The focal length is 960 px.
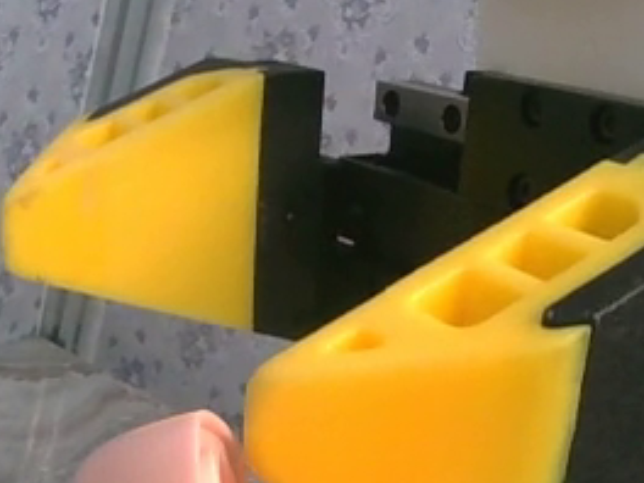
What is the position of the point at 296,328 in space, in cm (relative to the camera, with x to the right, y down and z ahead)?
(-0.6, 2.1, 22.7)

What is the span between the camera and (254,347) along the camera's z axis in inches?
32.94

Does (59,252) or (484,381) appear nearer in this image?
(484,381)

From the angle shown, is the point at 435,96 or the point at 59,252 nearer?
the point at 59,252

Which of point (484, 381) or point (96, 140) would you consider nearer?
point (484, 381)

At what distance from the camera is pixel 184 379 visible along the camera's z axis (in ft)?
2.864

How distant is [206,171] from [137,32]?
66.0cm

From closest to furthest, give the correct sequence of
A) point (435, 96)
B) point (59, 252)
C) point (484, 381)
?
point (484, 381)
point (59, 252)
point (435, 96)

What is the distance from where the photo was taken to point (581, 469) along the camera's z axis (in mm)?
111

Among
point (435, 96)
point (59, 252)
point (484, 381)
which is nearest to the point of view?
point (484, 381)

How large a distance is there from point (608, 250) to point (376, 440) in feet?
0.120

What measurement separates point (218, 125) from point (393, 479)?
106 millimetres

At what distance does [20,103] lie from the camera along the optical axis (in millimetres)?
772

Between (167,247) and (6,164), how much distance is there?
624 millimetres

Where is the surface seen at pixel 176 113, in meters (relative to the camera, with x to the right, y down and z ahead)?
(-0.029, -0.025, 0.197)

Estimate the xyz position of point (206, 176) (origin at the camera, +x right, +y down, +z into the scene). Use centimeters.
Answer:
(-2.4, -1.3, 20.1)

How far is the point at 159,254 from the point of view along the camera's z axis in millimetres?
199

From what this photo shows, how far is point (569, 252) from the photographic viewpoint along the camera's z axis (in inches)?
4.77

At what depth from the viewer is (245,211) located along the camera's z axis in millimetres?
209

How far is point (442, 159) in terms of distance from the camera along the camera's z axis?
0.212 metres

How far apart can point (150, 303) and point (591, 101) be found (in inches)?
3.81

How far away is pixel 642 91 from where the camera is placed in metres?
0.176
